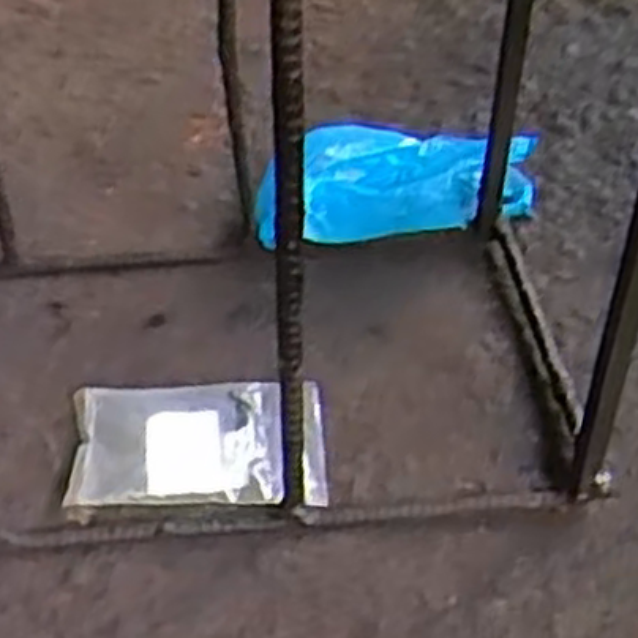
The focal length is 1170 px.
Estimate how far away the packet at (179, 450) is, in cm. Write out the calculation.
Edges: (73, 455), (326, 455)
Actual span ≈ 15.6 cm
Apparent span = 326 - 73 = 253 px
Depth = focal length × actual span / apparent span = 1170 × 15.6 / 253 = 72.1 cm
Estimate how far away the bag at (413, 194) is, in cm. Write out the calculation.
Edges: (254, 206), (534, 183)
Actual span ≈ 20.9 cm
Apparent span = √((534 - 254)² + (206 - 183)²) = 281 px
Depth = focal length × actual span / apparent span = 1170 × 20.9 / 281 = 87.0 cm
